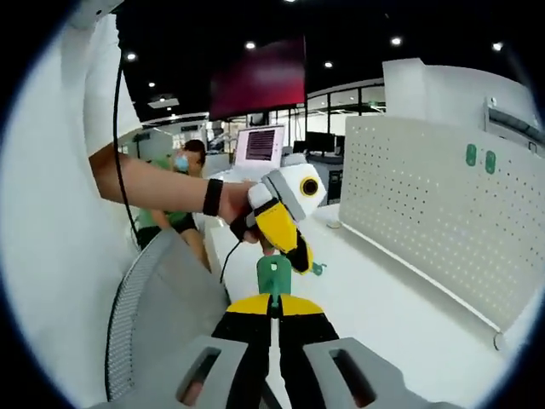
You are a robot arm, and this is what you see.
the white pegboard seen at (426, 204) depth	310 millimetres
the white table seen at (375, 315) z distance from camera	259 millimetres
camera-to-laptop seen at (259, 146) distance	885 millimetres
